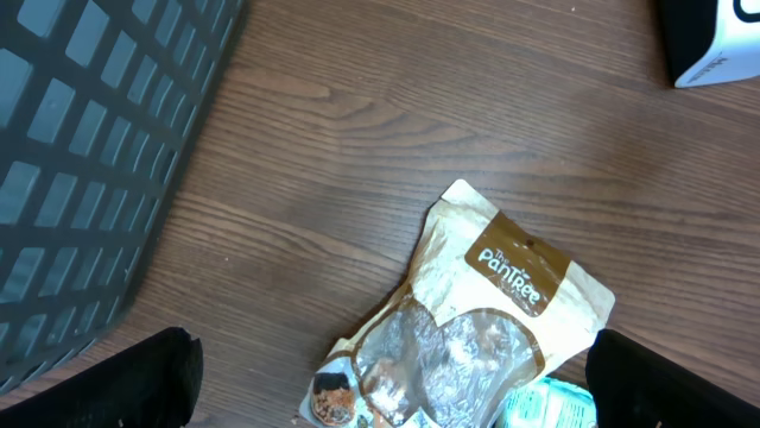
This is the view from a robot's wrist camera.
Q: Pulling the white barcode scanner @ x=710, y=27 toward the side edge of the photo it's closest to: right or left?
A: right
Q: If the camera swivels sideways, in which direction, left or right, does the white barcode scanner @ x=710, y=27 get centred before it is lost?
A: right
